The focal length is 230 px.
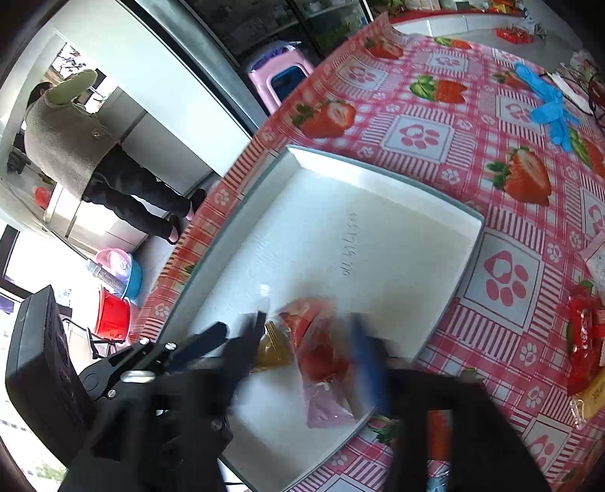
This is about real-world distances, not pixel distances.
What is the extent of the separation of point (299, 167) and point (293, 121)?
7.0 centimetres

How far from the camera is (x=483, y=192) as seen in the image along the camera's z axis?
0.544ft

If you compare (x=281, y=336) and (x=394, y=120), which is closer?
(x=281, y=336)

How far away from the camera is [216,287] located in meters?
0.245

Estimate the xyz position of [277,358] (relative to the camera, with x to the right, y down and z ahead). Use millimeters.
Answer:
(-21, 93, 178)

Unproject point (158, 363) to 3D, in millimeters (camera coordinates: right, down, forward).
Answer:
(-104, 82, 129)

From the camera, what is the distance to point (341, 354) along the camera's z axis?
0.547ft

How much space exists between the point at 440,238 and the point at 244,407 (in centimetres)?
23.0

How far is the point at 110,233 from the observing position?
1194 millimetres

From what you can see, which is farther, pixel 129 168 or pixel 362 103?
pixel 129 168

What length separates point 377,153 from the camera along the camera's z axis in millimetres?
232

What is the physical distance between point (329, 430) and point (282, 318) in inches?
4.16

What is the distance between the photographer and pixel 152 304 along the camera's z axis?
0.220 meters

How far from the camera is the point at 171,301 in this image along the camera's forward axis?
0.239 metres

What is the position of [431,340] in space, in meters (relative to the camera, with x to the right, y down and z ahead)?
(0.097, 0.070, 0.146)

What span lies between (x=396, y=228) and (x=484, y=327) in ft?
0.364

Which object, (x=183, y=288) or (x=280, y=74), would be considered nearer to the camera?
(x=183, y=288)

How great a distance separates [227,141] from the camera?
1.074 metres

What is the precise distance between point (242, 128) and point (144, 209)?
665 mm

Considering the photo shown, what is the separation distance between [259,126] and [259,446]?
120.5cm

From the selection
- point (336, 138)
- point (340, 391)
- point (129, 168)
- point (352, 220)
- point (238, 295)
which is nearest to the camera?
point (340, 391)

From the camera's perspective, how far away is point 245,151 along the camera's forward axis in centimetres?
24.3

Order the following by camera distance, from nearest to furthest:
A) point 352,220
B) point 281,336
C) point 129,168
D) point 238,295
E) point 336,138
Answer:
point 281,336 → point 352,220 → point 238,295 → point 336,138 → point 129,168
